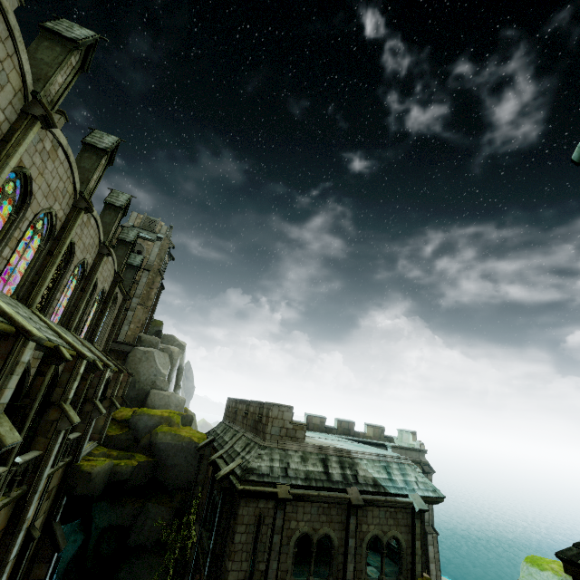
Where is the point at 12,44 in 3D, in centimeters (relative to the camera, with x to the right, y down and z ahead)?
(-887, -783, 926)

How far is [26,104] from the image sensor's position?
1045 centimetres

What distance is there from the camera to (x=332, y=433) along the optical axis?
101 ft

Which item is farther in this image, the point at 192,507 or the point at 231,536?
the point at 192,507

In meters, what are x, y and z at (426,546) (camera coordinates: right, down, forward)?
(12.08, 22.68, 25.69)

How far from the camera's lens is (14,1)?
39.0 ft

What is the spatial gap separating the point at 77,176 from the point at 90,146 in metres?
2.88

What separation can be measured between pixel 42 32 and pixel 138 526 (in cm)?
2848

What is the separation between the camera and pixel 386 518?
578 inches

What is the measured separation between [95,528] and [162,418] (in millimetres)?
8074

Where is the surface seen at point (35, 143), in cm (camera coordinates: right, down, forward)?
(-1016, -585, 1159)

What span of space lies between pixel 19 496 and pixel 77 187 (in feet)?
46.3

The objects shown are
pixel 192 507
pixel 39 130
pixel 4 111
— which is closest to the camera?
pixel 4 111

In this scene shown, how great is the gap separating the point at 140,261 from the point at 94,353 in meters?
16.9

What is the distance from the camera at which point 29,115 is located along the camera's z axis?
410 inches

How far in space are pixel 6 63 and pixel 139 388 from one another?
29.1 m

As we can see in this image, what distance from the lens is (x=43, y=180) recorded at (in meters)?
12.6

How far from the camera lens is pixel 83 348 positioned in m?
17.6

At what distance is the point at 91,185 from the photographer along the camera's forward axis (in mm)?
16672

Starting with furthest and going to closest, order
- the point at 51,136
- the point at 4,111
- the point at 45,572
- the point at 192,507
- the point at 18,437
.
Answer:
the point at 192,507 → the point at 45,572 → the point at 51,136 → the point at 4,111 → the point at 18,437

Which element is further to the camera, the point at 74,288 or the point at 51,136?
the point at 74,288

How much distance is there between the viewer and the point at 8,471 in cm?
1002

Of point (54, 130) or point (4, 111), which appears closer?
point (4, 111)
